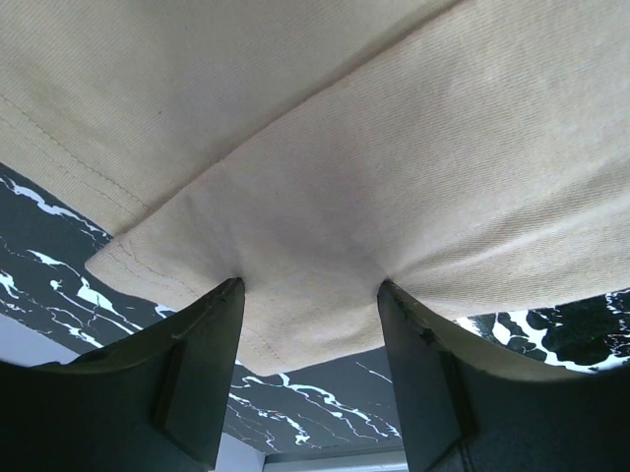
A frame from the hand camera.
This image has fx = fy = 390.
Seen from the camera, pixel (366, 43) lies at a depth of 0.093 m.
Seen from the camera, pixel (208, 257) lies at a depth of 0.152 m.
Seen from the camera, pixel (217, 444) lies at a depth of 0.113 m.
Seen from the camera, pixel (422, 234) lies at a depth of 0.125 m.
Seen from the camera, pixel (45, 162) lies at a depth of 0.135 m.
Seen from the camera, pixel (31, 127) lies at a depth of 0.125 m.
